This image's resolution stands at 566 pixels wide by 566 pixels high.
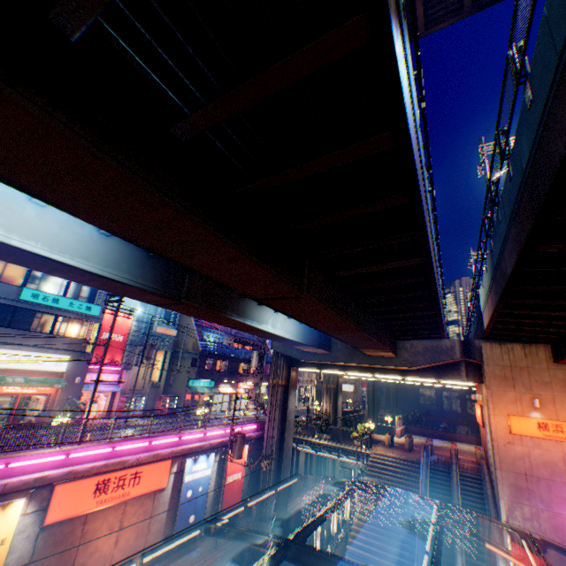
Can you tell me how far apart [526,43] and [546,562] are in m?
14.2

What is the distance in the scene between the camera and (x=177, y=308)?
12.6 meters

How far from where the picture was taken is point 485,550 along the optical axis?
16.6 m

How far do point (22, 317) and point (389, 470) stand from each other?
30.7 metres

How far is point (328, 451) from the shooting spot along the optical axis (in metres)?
28.1

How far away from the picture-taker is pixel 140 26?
354cm

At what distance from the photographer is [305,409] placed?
5500 centimetres

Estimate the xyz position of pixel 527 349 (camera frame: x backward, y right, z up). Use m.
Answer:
(-18.02, 15.57, -4.25)

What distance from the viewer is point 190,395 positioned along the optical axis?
33.6m

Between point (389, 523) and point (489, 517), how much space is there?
9895 mm

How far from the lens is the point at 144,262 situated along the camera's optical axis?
10055 millimetres

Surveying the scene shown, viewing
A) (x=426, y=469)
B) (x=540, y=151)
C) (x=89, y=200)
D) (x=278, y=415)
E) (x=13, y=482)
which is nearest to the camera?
(x=89, y=200)

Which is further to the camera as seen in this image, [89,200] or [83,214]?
[83,214]

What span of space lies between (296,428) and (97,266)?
86.3 feet

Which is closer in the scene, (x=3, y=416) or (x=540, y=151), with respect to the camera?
(x=540, y=151)

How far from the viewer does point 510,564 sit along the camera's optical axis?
48.1ft

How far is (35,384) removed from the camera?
20719 mm

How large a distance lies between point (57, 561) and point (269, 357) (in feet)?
118

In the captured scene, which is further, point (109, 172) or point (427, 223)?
point (427, 223)

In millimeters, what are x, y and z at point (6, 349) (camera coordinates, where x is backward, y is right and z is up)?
(-20109, -19638, -4745)

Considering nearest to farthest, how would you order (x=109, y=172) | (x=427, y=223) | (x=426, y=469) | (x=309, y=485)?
(x=109, y=172), (x=427, y=223), (x=426, y=469), (x=309, y=485)

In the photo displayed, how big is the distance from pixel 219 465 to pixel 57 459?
12.0m

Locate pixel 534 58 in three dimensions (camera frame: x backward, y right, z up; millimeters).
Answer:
(-5461, 4855, 4326)
